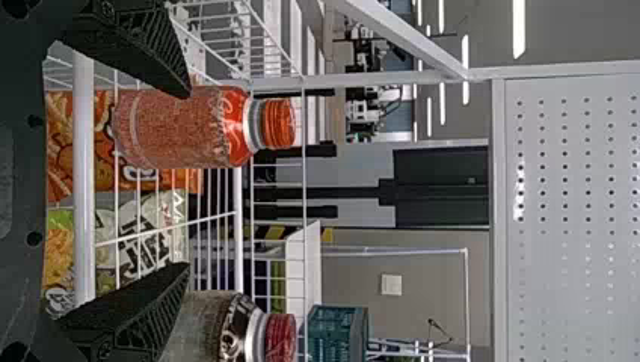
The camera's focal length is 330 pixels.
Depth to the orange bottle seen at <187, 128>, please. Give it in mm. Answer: Its depth is about 233 mm.
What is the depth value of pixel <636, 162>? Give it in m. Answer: Maybe 0.387 m.
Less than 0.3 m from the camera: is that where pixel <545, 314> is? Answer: no
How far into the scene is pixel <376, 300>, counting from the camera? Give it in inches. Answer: It's about 80.5 in away.
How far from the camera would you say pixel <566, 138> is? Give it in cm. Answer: Somewhere near 39.7 cm.
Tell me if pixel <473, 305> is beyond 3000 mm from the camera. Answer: no
